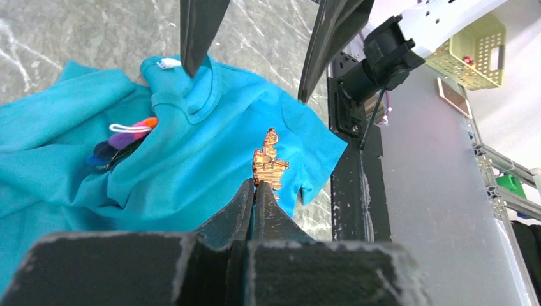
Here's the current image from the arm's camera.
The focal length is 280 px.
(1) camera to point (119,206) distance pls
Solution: Approx. 8 in.
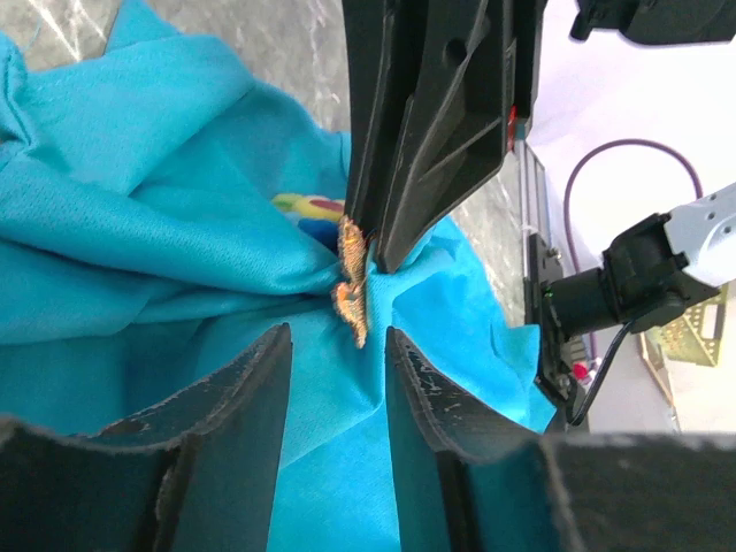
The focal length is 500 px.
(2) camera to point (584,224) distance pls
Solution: Approx. 31 in.
